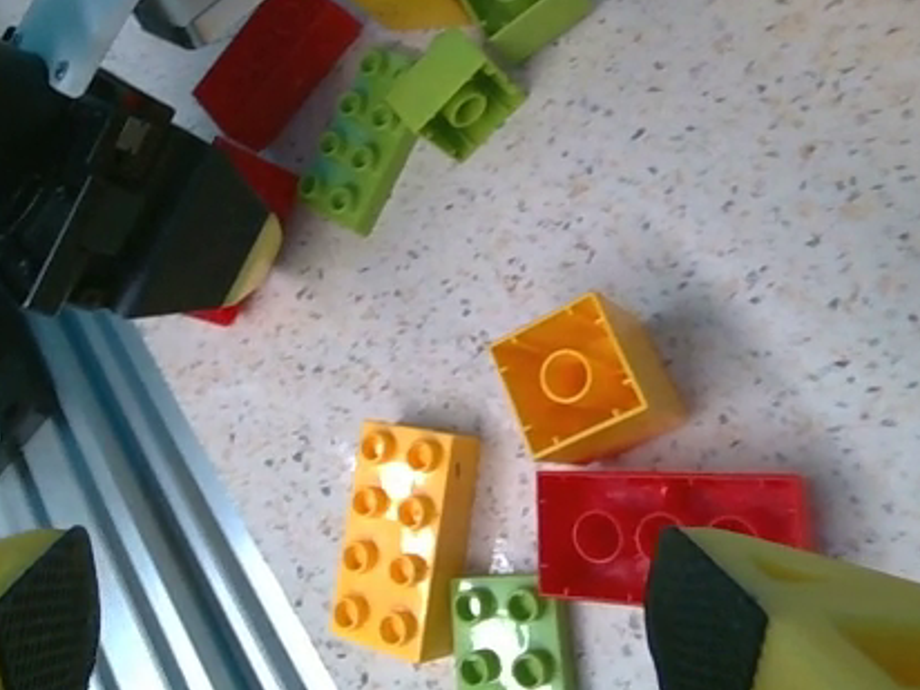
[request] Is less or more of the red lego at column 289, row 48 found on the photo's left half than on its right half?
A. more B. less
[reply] A. more
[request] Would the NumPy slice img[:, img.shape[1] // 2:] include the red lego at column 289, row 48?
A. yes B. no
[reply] B. no
